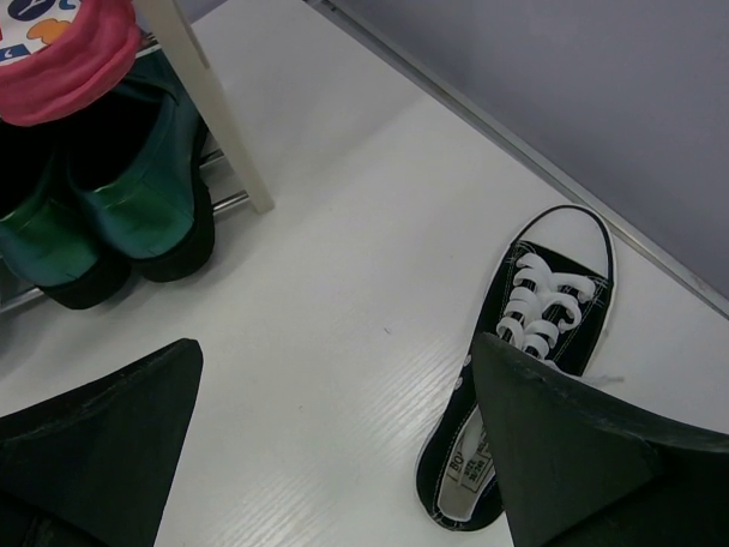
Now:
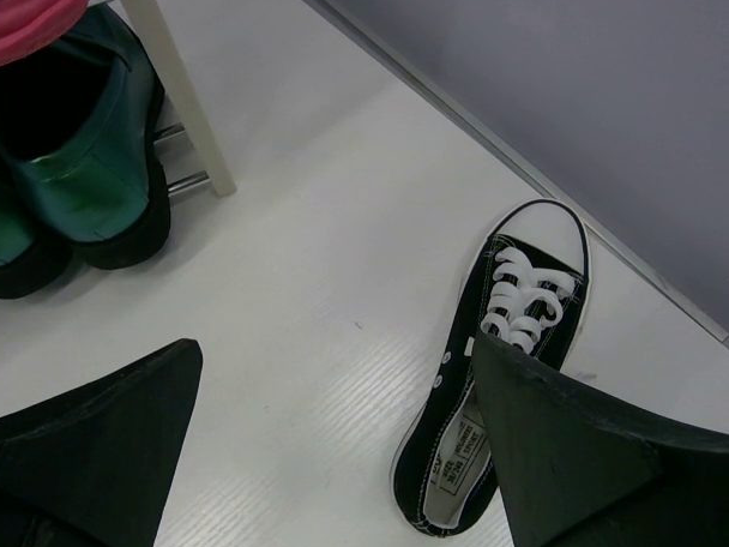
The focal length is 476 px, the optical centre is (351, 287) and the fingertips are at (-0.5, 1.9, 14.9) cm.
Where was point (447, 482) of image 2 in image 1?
[469, 480]
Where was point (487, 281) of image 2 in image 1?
[507, 286]
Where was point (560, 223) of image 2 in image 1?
[583, 228]
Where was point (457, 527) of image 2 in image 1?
[470, 520]
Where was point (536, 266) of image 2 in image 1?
[555, 271]
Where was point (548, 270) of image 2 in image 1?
[568, 275]
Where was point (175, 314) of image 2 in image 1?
[220, 322]
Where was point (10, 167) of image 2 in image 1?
[77, 196]
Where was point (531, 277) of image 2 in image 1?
[551, 282]
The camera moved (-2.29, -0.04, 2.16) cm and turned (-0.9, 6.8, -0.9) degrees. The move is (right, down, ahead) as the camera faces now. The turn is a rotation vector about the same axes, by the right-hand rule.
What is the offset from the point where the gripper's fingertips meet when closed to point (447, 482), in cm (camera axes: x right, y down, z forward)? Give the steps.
In image 1: (469, 480)
Lens distortion: small
Without the rotation = (469, 480) rotated by (0.9, -6.8, 0.9) degrees = (407, 469)
Disparity in x = 407 - 447 = -40 px
Pixels from centre = 407 - 351 = 56 px
Depth = (focal length × move right - pixels from centre × move ahead) / disparity = (476 × (-2.29) - 56 × 2.16) / (-40) = (-1090.04 - 120.96) / (-40) = -1211 / (-40) = 30.3 cm
Right of the camera = (x - centre x) × depth / focal length = (447 - 351) × 30.3 / 476 = 6.1 cm
Down from the camera = (y - centre y) × depth / focal length = (482 - 287) × 30.3 / 476 = 12.4 cm
From the fingertips = (right, down, depth) - fingertips = (6.1, 12.4, 30.3) - (-0.5, 1.9, 14.9) = (6.6, 10.5, 15.4) cm
Between the fingers? no
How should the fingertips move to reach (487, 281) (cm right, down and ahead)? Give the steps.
In image 1: (507, 286)
Lens distortion: small
Without the rotation = (507, 286) rotated by (0.9, -6.8, 0.9) degrees = (447, 281)
Disparity in x = 447 - 487 = -40 px
Pixels from centre = 447 - 351 = 96 px
Depth = (focal length × move right - pixels from centre × move ahead) / disparity = (476 × (-2.29) - 96 × 2.16) / (-40) = (-1090.04 - 207.36) / (-40) = -1297.4 / (-40) = 32.4 cm
Right of the camera = (x - centre x) × depth / focal length = (487 - 351) × 32.4 / 476 = 9.3 cm
Down from the camera = (y - centre y) × depth / focal length = (281 - 287) × 32.4 / 476 = -0.4 cm
From the fingertips = (right, down, depth) - fingertips = (9.3, -0.4, 32.4) - (-0.5, 1.9, 14.9) = (9.8, -2.3, 17.5) cm
Between the fingers? no
